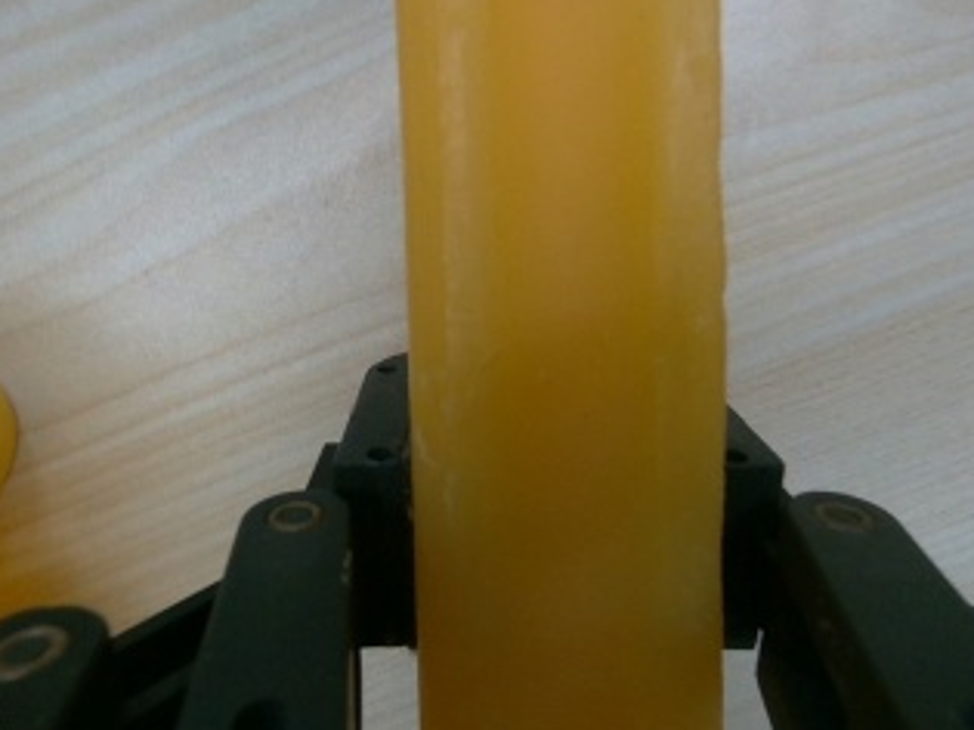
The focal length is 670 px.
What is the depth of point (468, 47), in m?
0.060
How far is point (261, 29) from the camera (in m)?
0.128
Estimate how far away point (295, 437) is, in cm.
13.6
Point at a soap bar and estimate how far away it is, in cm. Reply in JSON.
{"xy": [561, 75], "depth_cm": 5.9}
